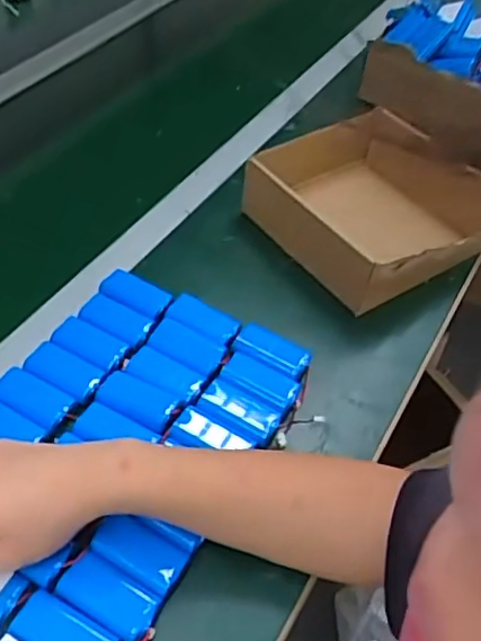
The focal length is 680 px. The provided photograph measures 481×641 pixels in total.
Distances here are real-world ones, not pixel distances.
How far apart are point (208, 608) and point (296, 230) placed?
0.363 metres

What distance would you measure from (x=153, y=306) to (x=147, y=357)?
0.198ft

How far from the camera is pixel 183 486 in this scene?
45.7 cm

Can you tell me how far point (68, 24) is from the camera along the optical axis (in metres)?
1.202

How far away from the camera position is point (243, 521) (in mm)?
468

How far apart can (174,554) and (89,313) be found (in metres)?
0.243

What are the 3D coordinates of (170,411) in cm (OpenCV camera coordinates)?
(-5.7, 7.4, 54.6)

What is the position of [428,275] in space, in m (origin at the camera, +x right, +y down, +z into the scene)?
(0.190, -0.045, 0.695)

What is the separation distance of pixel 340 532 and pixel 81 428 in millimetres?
217

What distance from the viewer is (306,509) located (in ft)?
1.552

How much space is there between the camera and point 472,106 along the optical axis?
856 millimetres

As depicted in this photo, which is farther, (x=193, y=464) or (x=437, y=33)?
(x=437, y=33)

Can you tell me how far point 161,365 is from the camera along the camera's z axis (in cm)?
58.7

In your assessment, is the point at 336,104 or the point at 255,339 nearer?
the point at 255,339

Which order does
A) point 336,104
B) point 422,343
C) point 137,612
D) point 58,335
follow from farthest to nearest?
1. point 336,104
2. point 422,343
3. point 58,335
4. point 137,612

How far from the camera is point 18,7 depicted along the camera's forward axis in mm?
1092

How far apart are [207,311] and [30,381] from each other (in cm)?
17.4

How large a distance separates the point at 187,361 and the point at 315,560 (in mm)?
207

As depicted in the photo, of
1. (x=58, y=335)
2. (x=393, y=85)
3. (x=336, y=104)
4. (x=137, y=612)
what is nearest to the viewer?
(x=137, y=612)

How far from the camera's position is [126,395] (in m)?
0.561

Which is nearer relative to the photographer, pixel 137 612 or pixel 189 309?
pixel 137 612

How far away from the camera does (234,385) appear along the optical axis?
22.99 inches

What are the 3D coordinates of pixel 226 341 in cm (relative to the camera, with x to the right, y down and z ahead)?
(-1.2, 2.0, 61.2)
